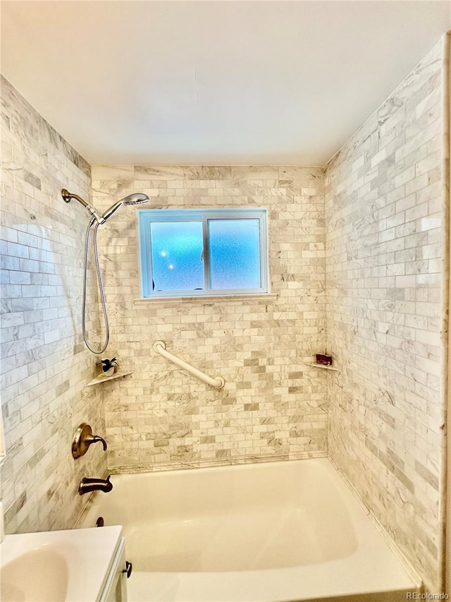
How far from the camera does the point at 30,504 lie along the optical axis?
1.10 m

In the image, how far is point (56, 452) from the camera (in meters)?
1.31

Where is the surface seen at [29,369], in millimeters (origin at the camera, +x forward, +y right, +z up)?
(1128, -838, -292)

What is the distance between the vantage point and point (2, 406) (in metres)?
0.97

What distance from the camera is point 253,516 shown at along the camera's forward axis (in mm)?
1857

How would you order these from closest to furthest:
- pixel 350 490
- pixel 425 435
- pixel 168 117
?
pixel 425 435
pixel 168 117
pixel 350 490

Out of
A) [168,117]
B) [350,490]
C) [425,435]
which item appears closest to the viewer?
[425,435]

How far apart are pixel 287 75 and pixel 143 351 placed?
5.66 feet

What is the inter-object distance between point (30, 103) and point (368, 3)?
1.37 meters

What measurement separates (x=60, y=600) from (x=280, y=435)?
147 centimetres

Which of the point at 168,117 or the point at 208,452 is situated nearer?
the point at 168,117

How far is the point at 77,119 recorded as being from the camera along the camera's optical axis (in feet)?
4.29

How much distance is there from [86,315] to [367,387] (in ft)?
5.68

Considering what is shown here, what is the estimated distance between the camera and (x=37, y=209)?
4.06 ft

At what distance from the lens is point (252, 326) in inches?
75.8

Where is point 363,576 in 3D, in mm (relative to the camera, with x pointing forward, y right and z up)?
(1146, 598, -1196)

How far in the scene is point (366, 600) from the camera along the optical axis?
1.09 meters

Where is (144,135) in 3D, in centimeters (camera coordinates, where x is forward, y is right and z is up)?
(146, -45, 91)

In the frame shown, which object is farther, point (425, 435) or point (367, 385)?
point (367, 385)

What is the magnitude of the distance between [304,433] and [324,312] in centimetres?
92

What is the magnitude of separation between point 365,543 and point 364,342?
3.23ft

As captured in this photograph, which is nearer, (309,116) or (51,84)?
(51,84)

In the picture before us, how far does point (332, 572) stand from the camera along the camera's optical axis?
116 cm
